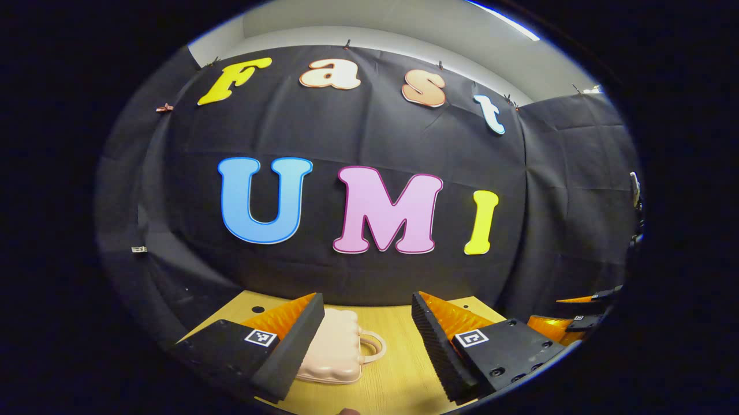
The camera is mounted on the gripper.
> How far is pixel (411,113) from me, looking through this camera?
0.612m.
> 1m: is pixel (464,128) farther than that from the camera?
No.
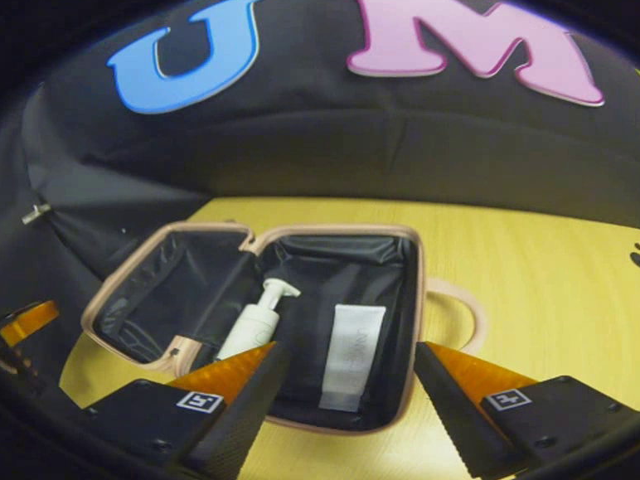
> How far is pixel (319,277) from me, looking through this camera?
0.337m.
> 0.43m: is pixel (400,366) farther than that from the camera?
No.
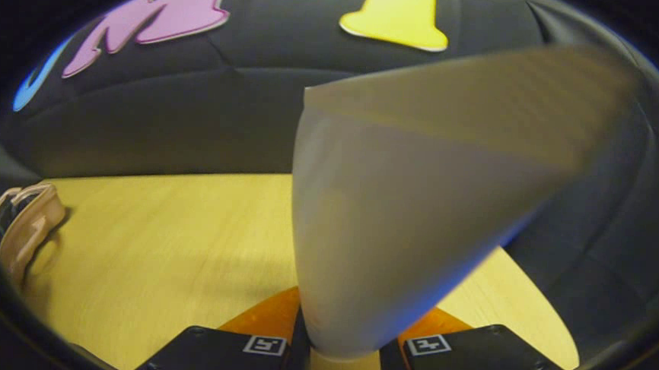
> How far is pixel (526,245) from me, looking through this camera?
0.350m.
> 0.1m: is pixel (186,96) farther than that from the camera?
Yes.
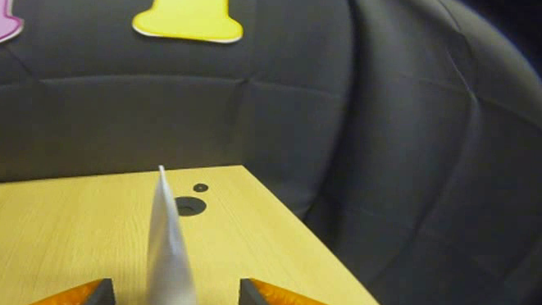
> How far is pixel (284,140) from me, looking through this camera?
0.487m.
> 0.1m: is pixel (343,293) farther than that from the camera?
Yes.
